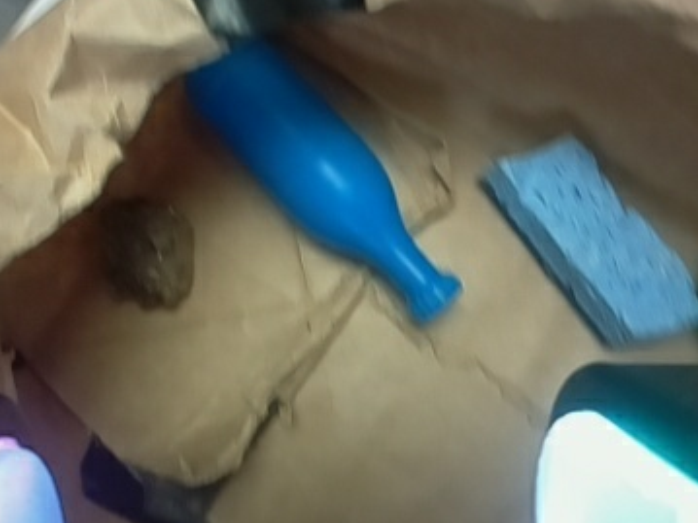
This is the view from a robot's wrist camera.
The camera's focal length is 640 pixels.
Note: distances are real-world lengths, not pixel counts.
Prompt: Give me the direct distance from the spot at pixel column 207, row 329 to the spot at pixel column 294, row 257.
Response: The Euclidean distance from the spot at pixel column 207, row 329 to the spot at pixel column 294, row 257 measures 4 cm.

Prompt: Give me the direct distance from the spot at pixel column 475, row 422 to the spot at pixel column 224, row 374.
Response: The Euclidean distance from the spot at pixel column 475, row 422 to the spot at pixel column 224, row 374 measures 8 cm.

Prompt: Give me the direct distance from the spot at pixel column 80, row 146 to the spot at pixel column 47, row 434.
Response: The Euclidean distance from the spot at pixel column 80, row 146 to the spot at pixel column 47, row 434 measures 13 cm.

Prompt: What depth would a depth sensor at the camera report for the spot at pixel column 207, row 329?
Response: The camera is separated from the spot at pixel column 207, row 329 by 22 cm.

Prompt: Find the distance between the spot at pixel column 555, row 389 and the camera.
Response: The camera sees the spot at pixel column 555, row 389 at a depth of 21 cm.

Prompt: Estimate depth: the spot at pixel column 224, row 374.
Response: The camera sees the spot at pixel column 224, row 374 at a depth of 22 cm.

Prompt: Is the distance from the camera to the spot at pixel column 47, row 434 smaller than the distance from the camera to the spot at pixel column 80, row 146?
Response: No.

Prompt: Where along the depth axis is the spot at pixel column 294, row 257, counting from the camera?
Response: The spot at pixel column 294, row 257 appears at a camera distance of 22 cm.

